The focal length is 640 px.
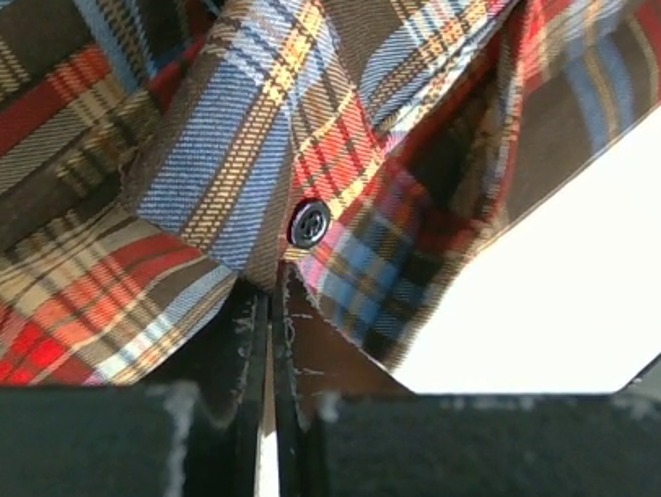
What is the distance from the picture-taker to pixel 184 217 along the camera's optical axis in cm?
11.9

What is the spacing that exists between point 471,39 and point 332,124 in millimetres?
44

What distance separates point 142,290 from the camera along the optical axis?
169mm

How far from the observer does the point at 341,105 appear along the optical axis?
0.456 feet

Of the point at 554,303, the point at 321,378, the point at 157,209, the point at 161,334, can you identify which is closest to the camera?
the point at 321,378

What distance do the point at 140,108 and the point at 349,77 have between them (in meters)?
0.047

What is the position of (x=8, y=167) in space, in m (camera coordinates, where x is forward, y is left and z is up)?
(0.135, 0.072, 0.018)

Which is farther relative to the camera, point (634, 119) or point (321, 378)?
point (634, 119)

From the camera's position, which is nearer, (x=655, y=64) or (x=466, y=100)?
(x=466, y=100)

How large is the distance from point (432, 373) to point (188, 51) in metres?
0.174

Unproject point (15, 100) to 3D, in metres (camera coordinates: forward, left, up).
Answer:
(0.134, 0.070, 0.033)

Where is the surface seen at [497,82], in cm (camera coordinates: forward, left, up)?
(18.4, -4.8, 4.8)

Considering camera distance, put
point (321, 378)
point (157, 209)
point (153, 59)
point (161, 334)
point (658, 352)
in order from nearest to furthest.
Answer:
point (321, 378), point (157, 209), point (153, 59), point (161, 334), point (658, 352)

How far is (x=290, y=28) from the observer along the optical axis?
0.408ft

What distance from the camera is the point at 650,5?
23.0 cm

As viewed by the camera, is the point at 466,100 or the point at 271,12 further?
the point at 466,100

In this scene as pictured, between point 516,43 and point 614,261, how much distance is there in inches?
6.51

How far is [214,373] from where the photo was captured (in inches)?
3.29

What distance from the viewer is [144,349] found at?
0.179m

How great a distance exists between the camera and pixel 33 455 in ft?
0.105

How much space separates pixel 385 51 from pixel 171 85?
0.050 meters

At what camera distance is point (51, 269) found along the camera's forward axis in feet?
0.464
